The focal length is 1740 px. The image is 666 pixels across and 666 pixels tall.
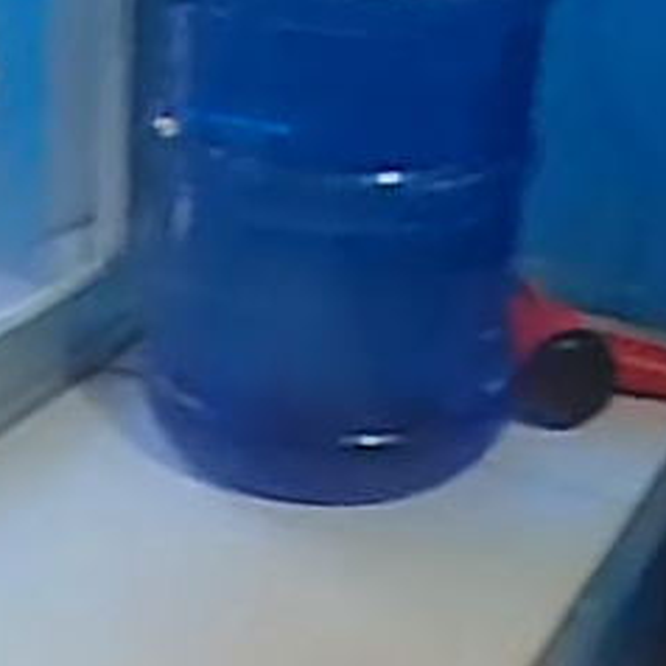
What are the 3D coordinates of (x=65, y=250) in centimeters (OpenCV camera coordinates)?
(-20.5, -6.3, 133.3)

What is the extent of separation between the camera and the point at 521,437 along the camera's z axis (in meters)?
1.137

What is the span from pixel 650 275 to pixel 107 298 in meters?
0.409

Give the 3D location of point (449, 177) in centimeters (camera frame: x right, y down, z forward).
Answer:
(7.3, -9.8, 110.1)

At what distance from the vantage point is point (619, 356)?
1.222m

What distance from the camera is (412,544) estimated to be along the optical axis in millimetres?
1131

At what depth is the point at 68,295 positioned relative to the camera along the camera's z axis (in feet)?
4.183

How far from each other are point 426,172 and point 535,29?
112 mm

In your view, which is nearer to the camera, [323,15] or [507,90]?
[323,15]

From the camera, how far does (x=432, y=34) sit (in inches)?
38.35

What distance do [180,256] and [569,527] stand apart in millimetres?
324

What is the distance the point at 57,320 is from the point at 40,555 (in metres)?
0.239

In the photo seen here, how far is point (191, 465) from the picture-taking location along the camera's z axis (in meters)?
1.122

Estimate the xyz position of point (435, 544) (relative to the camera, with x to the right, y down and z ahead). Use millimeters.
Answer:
(67, 138, 1138)

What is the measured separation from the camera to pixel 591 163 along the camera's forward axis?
1190 millimetres

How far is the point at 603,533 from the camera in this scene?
121.1 cm

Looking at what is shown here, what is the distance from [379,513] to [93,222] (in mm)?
364

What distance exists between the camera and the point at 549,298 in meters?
1.280

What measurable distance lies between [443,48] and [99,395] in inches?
15.43
